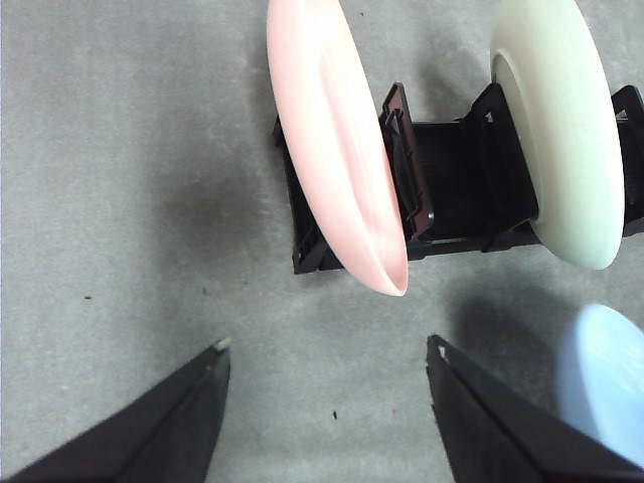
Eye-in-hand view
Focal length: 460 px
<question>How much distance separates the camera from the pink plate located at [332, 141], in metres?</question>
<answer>0.177 m.</answer>
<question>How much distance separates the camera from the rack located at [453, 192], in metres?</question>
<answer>0.388 m.</answer>
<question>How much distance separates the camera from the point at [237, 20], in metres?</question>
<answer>0.400 m.</answer>
